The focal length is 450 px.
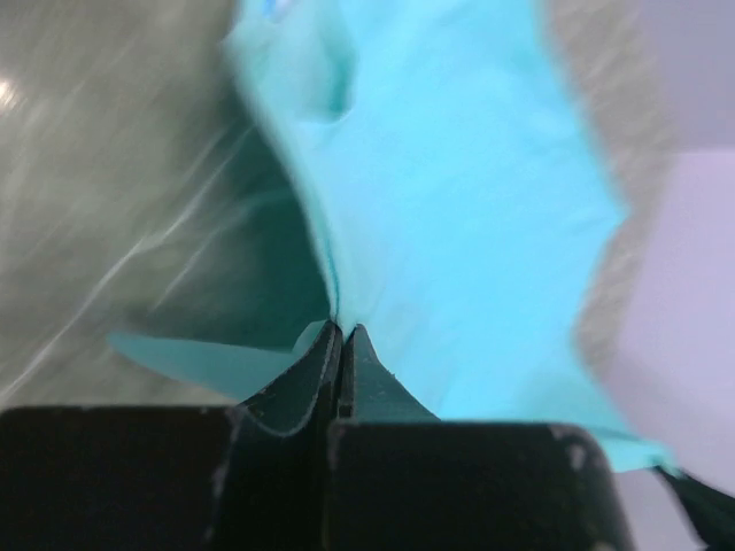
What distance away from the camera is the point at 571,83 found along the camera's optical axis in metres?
0.504

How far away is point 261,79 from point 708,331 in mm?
775

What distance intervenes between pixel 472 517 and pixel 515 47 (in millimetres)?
468

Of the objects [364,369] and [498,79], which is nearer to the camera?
[364,369]

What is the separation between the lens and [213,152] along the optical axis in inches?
10.12

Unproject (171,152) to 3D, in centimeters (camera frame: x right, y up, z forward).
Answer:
(-10.6, 6.9, 24.3)

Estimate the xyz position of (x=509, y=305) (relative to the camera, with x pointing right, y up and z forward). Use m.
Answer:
(0.162, -0.031, 0.507)

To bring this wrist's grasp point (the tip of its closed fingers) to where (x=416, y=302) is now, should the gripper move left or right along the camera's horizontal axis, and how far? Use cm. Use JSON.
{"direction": "right", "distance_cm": 5.0}

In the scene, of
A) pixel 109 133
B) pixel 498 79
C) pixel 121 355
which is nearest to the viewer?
pixel 109 133

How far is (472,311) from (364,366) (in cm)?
37.5

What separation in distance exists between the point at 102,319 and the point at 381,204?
0.204m

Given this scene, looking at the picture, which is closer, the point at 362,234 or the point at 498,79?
the point at 362,234

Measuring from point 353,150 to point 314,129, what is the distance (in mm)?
36

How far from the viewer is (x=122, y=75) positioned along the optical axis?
221 mm

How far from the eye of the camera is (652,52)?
2.016ft

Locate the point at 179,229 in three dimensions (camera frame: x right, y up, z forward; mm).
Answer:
(-105, 28, 253)

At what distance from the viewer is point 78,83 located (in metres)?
0.210

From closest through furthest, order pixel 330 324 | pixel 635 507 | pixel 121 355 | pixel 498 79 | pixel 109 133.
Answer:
pixel 330 324 → pixel 109 133 → pixel 121 355 → pixel 498 79 → pixel 635 507

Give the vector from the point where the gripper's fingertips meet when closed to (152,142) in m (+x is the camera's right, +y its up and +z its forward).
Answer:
(-0.107, 0.089, 0.086)

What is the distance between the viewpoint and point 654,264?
786 mm

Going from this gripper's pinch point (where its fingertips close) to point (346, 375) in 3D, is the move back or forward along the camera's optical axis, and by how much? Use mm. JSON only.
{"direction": "back", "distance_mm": 50}

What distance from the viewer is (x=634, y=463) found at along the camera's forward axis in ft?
1.484

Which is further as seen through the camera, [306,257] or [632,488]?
[632,488]

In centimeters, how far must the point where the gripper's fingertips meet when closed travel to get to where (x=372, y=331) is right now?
21.8

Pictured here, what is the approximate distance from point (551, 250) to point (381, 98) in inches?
12.67

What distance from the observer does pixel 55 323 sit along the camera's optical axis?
0.731 feet

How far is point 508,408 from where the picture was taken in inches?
21.73
